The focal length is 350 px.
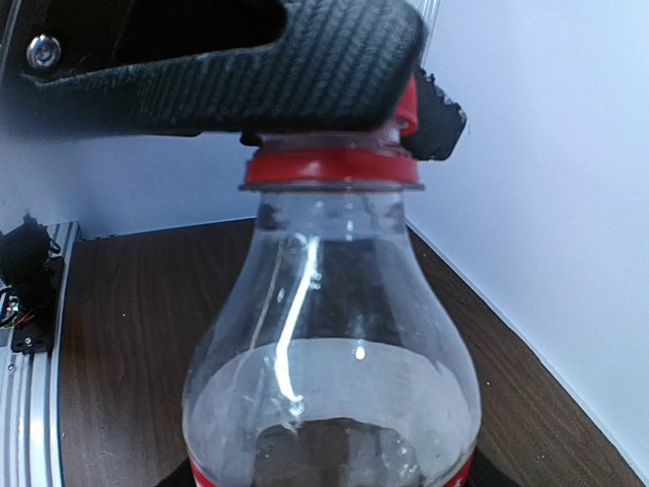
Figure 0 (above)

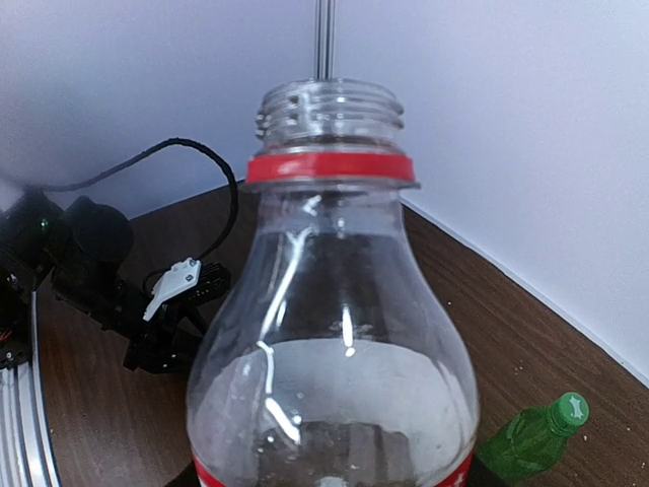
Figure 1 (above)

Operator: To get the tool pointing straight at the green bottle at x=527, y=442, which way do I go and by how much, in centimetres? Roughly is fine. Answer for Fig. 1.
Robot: right by 16 and down by 15
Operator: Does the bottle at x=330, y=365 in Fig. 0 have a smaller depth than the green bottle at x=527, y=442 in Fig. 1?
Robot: Yep
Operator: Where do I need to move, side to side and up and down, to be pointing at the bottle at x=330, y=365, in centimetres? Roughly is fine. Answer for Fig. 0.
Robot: left by 0 and up by 4
